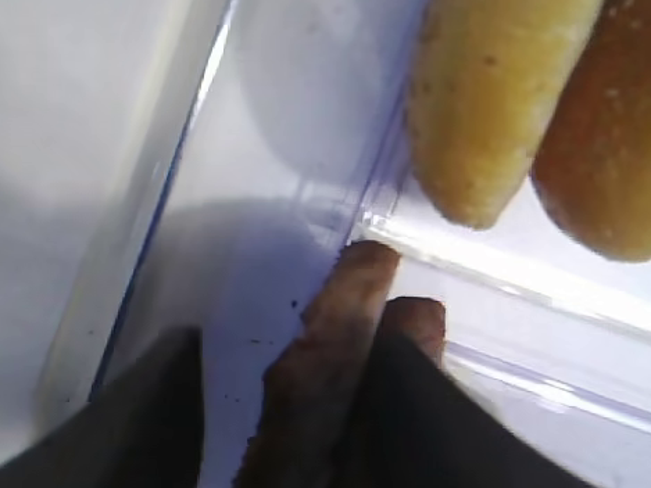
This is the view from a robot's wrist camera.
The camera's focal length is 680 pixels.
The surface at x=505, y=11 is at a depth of 11.2 cm.
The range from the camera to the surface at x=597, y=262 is 21.5 cm.
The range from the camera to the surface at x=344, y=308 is 12.7 cm.
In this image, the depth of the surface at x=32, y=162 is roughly 19.9 cm.
